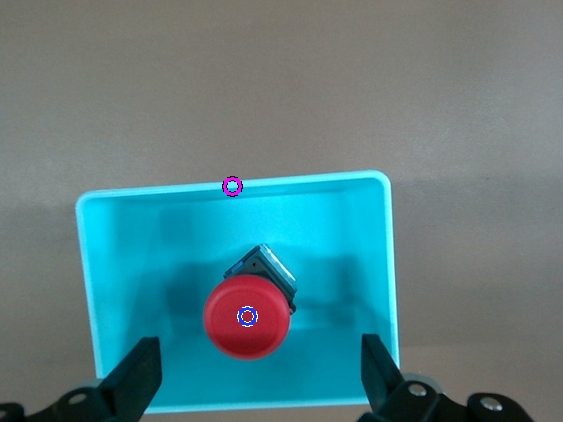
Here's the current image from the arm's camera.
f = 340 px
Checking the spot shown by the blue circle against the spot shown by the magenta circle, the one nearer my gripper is the spot shown by the blue circle.
